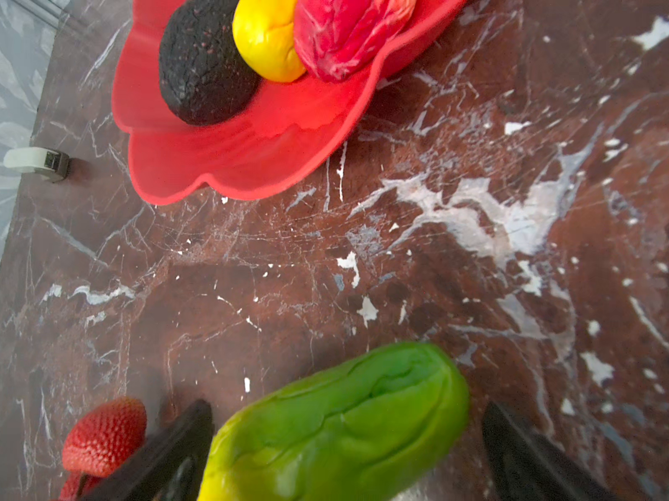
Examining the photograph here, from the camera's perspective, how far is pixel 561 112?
4.18 inches

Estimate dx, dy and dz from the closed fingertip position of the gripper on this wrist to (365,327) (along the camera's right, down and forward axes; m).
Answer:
(0.012, -0.018, 0.037)

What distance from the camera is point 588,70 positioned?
4.10 inches

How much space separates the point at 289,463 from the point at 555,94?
156 mm

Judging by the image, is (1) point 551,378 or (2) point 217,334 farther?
(2) point 217,334

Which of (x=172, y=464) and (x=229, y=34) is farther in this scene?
(x=229, y=34)

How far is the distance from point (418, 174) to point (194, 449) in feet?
0.420

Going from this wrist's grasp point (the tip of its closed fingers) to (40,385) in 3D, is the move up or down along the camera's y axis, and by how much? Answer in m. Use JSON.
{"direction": "down", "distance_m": 0.077}

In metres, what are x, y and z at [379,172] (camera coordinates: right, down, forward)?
(0.023, -0.037, 0.141)

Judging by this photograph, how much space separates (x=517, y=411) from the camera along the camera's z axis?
9.7 cm

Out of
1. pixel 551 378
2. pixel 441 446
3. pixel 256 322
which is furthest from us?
pixel 256 322

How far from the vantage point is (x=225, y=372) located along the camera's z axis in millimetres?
170

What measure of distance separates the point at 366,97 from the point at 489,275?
77mm

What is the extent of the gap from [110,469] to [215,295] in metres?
0.101

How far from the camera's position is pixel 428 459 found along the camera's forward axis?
0.072m

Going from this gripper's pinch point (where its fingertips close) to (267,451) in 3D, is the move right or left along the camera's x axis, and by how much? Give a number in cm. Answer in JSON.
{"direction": "left", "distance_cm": 2.4}

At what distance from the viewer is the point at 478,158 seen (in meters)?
0.119

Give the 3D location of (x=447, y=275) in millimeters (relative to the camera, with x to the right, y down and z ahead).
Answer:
(47, 10, 117)

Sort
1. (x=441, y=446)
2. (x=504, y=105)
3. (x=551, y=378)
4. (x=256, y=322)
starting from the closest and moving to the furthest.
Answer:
(x=441, y=446)
(x=551, y=378)
(x=504, y=105)
(x=256, y=322)

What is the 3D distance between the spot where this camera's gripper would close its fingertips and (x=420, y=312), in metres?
0.050

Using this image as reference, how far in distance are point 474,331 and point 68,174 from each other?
470 mm

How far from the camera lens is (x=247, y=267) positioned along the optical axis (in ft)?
0.580

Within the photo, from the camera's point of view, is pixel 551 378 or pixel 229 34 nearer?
pixel 551 378

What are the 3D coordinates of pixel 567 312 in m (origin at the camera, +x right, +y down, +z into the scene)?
(0.081, 0.020, 0.095)

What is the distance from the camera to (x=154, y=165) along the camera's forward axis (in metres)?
0.165

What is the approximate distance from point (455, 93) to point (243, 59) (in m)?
0.126

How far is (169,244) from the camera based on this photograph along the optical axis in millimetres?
223
